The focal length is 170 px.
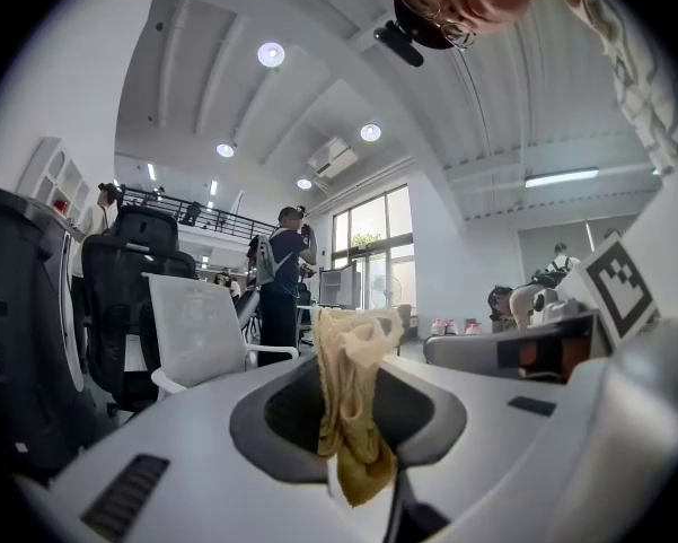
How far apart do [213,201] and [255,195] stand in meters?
1.462

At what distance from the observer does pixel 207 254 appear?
4.784 meters

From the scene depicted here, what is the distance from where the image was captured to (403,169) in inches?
176.00

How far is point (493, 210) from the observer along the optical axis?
261.8 centimetres

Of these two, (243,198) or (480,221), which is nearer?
(480,221)

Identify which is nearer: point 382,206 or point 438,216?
point 438,216

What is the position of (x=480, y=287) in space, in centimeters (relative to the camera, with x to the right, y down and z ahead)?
(289.9, 32.8, 291.7)

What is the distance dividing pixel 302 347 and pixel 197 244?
181.47 inches

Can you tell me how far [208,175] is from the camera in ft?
13.829

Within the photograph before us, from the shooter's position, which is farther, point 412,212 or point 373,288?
point 373,288

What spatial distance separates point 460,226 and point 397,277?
2.102m

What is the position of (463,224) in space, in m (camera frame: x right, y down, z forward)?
(2.506, -0.960, 2.939)

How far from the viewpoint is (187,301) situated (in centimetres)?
55.3

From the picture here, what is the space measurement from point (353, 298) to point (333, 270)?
2.029 ft

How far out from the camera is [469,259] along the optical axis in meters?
3.127

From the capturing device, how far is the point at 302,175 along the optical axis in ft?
19.513

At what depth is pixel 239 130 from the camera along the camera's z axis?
3830 millimetres
